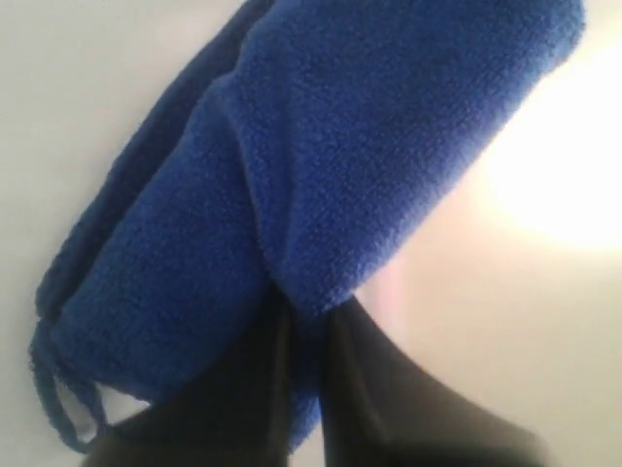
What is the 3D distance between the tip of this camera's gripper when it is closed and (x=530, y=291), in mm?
181

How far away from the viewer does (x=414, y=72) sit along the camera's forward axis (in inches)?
4.19

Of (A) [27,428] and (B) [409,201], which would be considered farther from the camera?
(A) [27,428]

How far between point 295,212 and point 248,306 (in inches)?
1.06

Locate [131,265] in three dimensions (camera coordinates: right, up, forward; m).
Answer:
(-0.043, -0.013, 0.116)

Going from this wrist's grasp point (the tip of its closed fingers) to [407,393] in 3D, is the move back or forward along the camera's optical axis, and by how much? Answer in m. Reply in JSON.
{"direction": "back", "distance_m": 0.051}

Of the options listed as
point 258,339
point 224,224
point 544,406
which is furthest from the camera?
point 544,406

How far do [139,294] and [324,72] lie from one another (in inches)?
2.68

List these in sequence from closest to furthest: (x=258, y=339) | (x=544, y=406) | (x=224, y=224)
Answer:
(x=258, y=339) → (x=224, y=224) → (x=544, y=406)

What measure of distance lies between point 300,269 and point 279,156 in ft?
0.09

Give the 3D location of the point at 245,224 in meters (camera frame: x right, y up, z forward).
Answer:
(-0.015, -0.003, 0.114)

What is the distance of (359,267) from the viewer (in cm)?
10.3

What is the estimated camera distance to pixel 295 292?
0.10 m

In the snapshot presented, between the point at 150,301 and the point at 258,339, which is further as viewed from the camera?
the point at 150,301

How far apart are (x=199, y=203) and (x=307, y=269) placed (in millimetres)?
33

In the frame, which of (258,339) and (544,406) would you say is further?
(544,406)

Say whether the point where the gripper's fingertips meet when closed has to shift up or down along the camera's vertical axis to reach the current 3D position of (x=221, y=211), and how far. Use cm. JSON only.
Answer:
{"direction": "up", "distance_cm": 3.2}

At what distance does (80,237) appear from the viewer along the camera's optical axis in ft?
0.43

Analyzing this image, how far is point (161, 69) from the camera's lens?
0.14 m

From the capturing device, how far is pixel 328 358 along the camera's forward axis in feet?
0.31

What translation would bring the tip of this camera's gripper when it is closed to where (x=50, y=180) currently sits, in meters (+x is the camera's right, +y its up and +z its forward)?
(-0.070, 0.040, 0.008)

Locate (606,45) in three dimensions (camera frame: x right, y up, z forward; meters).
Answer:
(0.178, 0.099, 0.288)

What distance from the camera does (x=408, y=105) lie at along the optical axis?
105mm

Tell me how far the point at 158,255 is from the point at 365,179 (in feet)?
0.17

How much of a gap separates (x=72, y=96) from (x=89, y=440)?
96mm

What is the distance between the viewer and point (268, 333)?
88mm

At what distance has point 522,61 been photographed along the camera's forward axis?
4.10 inches
